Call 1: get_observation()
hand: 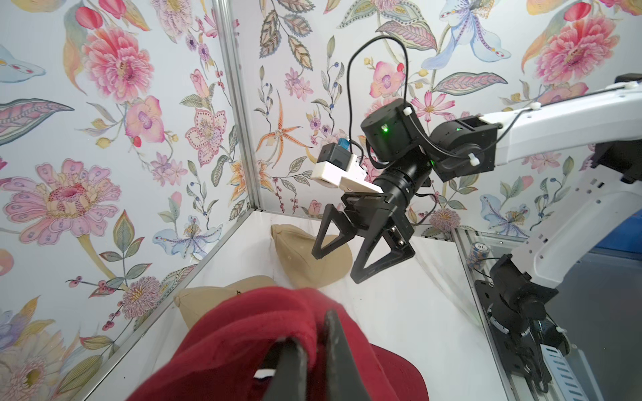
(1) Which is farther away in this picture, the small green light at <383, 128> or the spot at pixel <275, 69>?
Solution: spot at pixel <275, 69>
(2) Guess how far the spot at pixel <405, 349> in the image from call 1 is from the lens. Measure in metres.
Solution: 0.452
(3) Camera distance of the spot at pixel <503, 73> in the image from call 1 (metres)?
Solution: 0.551
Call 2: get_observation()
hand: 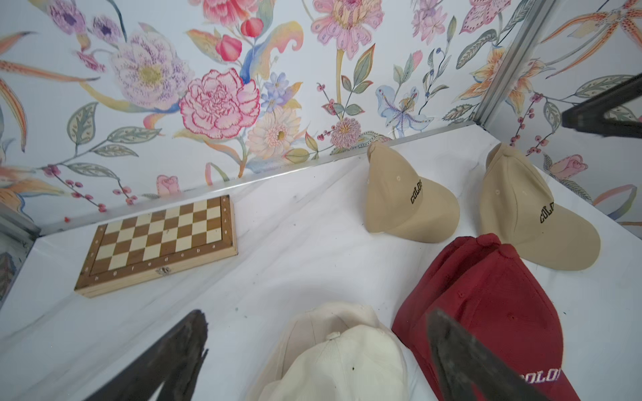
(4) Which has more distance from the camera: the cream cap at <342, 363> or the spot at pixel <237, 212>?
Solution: spot at pixel <237, 212>
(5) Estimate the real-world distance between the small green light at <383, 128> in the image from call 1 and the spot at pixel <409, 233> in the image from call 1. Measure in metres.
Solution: 0.129
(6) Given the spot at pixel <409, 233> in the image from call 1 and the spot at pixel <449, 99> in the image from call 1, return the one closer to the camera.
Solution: spot at pixel <409, 233> in the image from call 1
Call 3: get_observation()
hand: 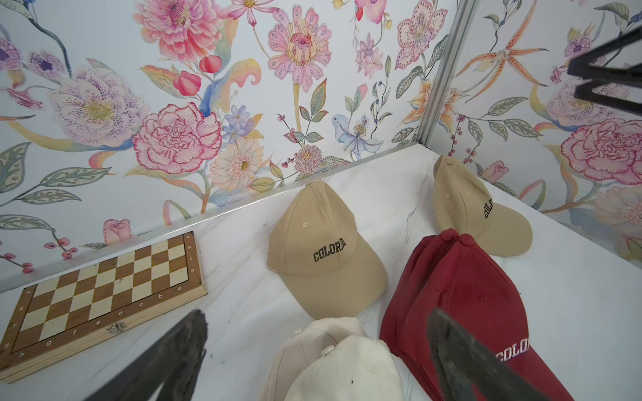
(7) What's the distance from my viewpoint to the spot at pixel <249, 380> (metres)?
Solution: 0.294
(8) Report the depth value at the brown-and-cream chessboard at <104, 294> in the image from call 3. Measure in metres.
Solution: 0.336
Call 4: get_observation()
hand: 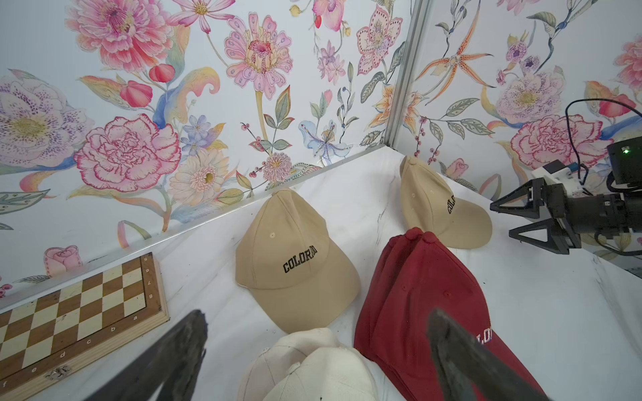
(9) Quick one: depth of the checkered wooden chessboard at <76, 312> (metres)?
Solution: 0.316
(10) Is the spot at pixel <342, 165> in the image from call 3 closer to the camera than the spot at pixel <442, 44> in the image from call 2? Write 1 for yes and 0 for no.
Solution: 0
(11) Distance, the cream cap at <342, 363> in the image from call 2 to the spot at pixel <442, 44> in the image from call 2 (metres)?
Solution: 0.648
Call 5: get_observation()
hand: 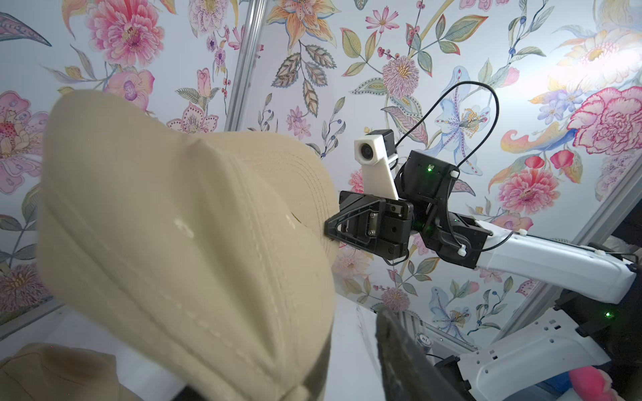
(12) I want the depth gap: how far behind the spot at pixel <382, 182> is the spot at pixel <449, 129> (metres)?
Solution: 0.327
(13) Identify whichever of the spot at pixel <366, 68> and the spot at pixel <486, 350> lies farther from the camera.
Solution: spot at pixel <366, 68>
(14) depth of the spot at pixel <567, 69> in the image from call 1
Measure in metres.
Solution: 0.516
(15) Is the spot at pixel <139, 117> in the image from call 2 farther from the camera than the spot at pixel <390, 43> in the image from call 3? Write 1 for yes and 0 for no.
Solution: 0
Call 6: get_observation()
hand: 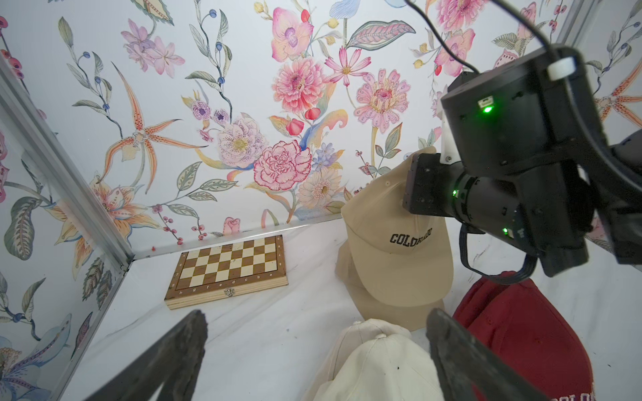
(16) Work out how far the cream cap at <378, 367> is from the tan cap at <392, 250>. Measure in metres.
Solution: 0.147
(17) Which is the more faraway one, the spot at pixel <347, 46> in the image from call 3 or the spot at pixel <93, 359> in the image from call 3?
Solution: spot at pixel <347, 46> in the image from call 3
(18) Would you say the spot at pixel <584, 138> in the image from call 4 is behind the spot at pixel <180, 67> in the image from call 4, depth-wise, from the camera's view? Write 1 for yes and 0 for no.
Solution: 1
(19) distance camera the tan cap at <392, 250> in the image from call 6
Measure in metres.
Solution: 0.348
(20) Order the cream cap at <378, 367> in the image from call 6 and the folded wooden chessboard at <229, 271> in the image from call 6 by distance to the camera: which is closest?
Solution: cream cap
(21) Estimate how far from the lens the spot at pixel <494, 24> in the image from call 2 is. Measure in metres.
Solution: 0.546
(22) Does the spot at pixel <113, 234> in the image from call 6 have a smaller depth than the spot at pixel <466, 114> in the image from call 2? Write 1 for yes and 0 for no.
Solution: 1
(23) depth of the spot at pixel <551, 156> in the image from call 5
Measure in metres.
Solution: 0.569
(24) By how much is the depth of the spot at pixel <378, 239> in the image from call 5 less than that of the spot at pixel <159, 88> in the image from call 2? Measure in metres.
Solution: 0.112
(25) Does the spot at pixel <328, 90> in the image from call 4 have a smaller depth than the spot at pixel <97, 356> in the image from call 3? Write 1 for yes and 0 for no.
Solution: 0
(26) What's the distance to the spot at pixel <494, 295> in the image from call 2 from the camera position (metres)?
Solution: 0.252
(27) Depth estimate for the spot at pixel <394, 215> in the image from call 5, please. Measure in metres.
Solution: 0.274
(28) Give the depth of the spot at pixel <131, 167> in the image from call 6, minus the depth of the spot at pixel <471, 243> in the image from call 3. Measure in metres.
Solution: 0.219
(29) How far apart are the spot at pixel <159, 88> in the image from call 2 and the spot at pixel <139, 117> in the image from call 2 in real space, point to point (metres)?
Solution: 0.067
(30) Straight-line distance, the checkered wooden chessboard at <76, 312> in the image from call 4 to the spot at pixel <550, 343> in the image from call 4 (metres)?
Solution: 0.701
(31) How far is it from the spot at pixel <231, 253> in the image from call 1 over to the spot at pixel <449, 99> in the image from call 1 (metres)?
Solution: 0.747
